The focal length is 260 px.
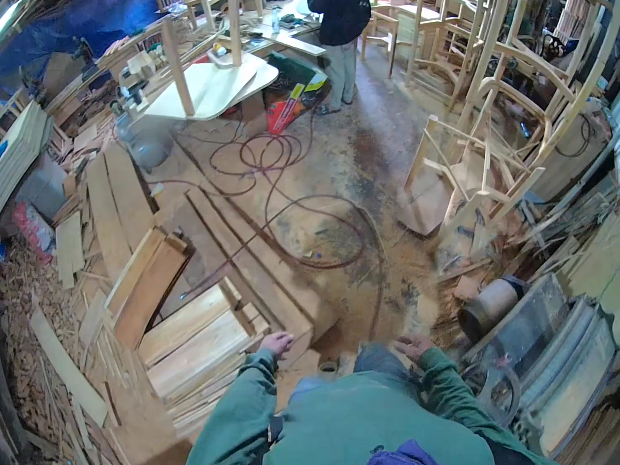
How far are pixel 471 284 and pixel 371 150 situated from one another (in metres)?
1.165

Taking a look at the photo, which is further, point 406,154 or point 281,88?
point 406,154

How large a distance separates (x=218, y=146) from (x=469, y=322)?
2092mm

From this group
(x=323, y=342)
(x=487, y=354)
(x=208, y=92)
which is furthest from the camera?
(x=323, y=342)

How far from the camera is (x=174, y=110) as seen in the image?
40.38 inches

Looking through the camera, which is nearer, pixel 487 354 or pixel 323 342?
pixel 487 354

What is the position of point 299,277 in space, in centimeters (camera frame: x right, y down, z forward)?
(-5.7, 24.1, 137.6)

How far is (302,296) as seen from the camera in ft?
4.219

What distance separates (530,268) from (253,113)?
217.4cm

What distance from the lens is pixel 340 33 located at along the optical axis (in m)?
1.352

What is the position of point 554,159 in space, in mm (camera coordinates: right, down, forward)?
(1642, -466, 1083)

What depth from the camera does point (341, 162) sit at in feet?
5.748

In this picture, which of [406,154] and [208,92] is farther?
[406,154]

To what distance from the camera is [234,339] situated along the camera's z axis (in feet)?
3.245

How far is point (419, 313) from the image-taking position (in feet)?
4.334

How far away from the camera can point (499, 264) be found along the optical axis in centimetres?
132.2

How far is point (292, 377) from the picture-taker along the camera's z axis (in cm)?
119.7

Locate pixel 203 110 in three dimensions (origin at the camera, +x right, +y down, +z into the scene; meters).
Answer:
(-0.490, -0.555, 1.017)

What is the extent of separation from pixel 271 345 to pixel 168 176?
151.3 cm

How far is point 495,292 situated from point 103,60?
4291 mm

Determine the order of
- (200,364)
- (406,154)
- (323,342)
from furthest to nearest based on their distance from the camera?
(406,154) → (323,342) → (200,364)

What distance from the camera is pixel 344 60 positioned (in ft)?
5.271

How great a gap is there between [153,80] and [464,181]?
2056mm
